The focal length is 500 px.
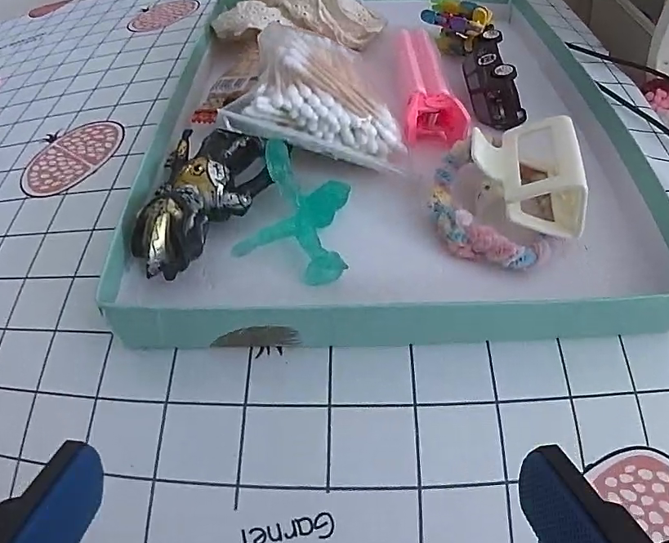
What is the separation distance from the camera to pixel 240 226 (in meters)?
0.219

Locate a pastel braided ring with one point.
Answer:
(478, 238)

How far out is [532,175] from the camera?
0.198 m

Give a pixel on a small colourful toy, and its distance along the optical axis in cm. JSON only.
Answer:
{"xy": [457, 17], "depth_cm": 28.2}

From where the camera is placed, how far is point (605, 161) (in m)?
0.234

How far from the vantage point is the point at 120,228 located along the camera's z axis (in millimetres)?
182

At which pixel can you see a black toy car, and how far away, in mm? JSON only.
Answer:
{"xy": [494, 86], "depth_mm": 236}

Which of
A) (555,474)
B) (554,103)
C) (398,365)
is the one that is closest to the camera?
(555,474)

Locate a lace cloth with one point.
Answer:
(306,5)

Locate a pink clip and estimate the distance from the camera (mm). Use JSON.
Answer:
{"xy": [433, 107], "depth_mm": 234}

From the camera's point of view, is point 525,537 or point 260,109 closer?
point 525,537

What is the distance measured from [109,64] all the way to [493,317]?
13.61 inches

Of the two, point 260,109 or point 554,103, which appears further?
point 554,103

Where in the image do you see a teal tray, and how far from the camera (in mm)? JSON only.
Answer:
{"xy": [404, 317], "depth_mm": 163}

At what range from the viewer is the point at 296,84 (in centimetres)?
20.9

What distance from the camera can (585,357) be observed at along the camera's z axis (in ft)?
0.574

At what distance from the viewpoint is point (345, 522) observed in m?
0.142

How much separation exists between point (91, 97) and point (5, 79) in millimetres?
143

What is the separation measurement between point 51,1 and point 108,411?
0.651 m

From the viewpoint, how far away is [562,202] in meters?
0.186

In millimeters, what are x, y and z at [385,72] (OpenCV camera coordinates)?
(33, -125, 296)

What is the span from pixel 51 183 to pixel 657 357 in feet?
1.041

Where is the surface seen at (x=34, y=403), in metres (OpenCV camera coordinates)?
(-0.118, 0.051, 0.168)
